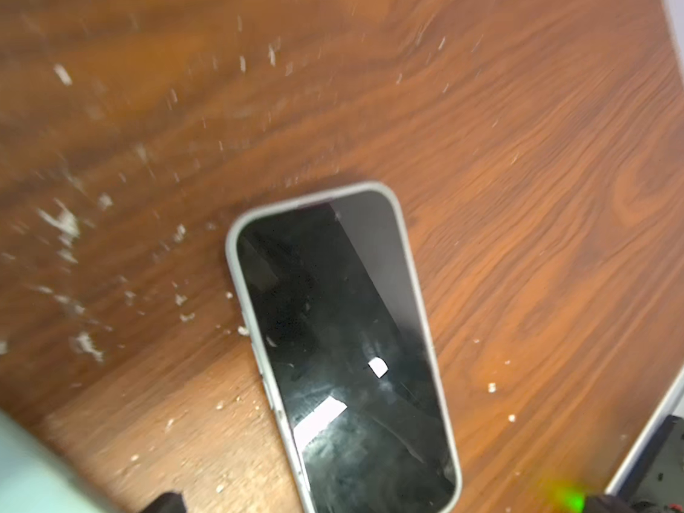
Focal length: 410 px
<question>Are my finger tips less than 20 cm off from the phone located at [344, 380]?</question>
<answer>Yep.</answer>
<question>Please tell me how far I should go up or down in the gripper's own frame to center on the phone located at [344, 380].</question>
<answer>Down 3.5 cm.</answer>
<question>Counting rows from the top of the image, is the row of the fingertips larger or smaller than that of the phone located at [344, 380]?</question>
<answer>Larger.</answer>
